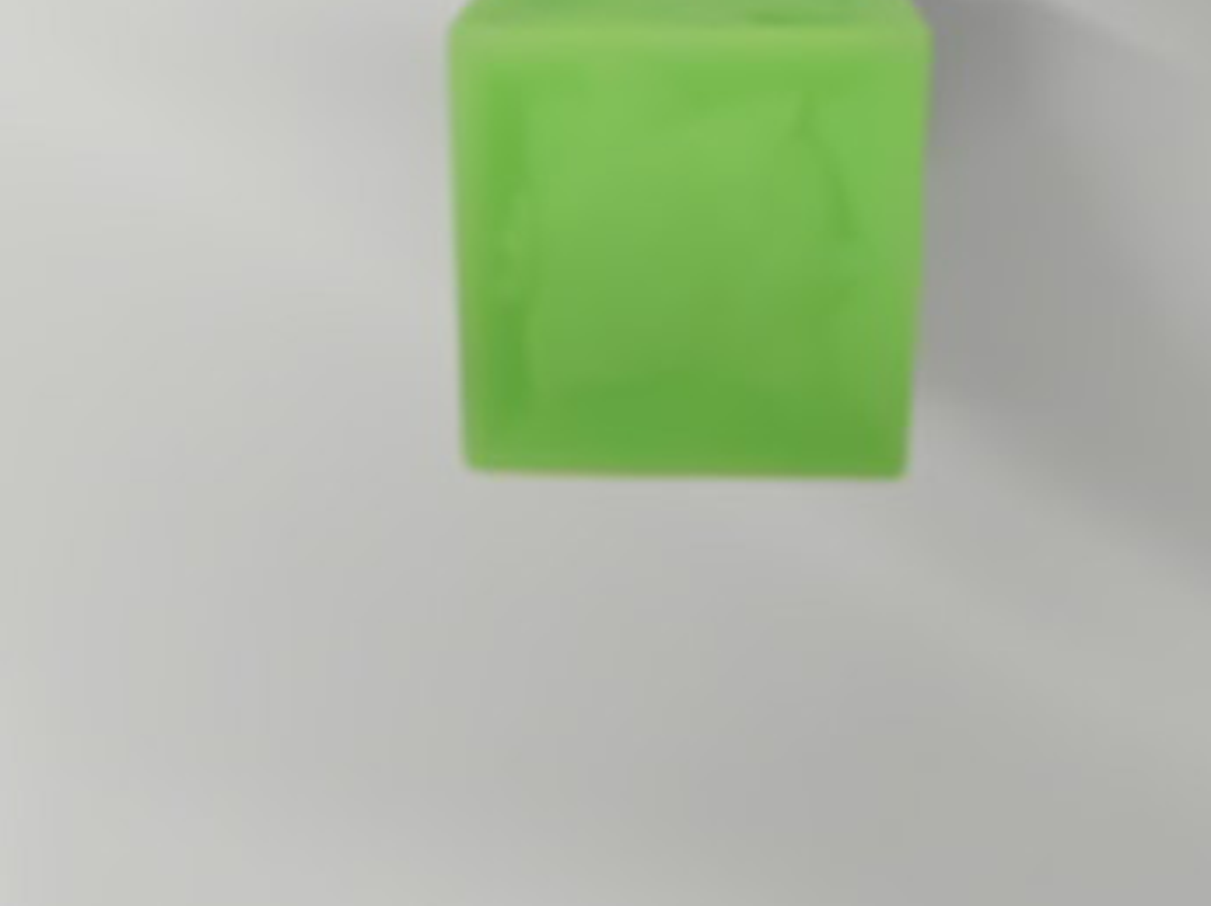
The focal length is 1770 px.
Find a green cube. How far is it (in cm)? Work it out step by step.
Location: (684, 110)
Edge pixels: (457, 200), (919, 208)
Apparent size = sqrt((919 - 457)^2 + (208 - 200)^2) = 462 px
Real size: about 5.3 cm
Distance from the camera = focal length * real size / apparent size = 1770 * 5.3 / 462 = 20.3 cm
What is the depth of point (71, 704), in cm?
33.5
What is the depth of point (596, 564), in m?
0.328
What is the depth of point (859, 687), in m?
0.336
